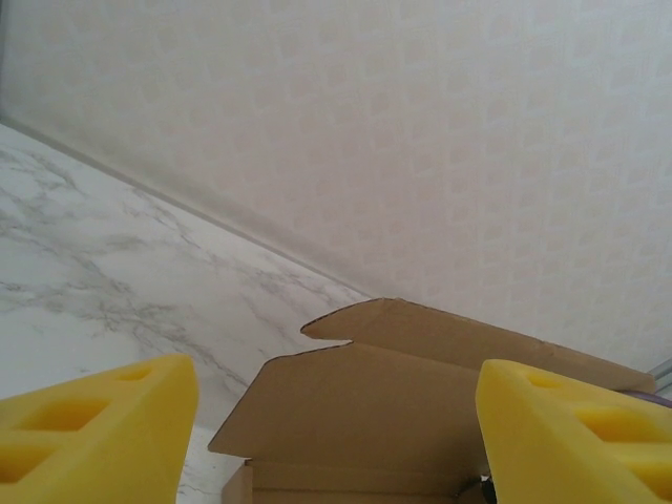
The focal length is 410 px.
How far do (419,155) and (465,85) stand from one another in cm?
10.3

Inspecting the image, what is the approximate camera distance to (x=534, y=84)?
0.491 m

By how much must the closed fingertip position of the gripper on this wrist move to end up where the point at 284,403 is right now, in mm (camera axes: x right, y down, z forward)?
(-36, 75, 185)

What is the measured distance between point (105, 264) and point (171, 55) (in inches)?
10.31

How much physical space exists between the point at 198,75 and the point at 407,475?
50.9 cm

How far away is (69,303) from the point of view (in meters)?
0.396

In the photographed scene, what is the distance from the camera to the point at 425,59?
0.482 meters

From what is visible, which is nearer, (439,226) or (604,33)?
(604,33)

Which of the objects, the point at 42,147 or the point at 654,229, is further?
the point at 654,229

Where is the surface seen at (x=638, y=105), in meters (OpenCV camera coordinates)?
(0.373, -0.178, 0.499)

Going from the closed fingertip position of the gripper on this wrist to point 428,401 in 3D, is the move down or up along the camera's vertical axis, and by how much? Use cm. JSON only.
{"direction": "down", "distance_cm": 7.8}

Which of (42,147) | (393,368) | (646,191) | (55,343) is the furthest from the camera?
(646,191)

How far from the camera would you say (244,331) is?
48.8cm

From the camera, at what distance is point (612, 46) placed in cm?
46.2

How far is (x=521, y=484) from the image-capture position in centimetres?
7.4

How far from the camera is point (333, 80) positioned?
50.2 centimetres

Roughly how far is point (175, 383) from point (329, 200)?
53.0 cm

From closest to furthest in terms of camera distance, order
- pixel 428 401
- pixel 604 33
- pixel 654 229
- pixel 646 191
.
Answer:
pixel 428 401 → pixel 604 33 → pixel 646 191 → pixel 654 229

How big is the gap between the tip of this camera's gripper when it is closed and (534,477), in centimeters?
4.3

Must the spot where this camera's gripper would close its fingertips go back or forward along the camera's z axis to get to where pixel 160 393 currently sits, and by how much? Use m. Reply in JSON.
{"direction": "back", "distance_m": 0.018}

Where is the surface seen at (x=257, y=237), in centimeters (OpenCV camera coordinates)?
(-11.9, -1.9, 64.0)

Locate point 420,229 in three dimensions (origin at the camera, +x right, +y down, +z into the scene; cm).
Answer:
(13.0, -3.2, 62.5)

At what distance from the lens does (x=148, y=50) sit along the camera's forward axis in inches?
19.43

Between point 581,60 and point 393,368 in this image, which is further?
point 581,60

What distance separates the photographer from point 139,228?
1.692 ft

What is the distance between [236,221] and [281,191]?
0.087 metres

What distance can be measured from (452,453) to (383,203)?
346mm
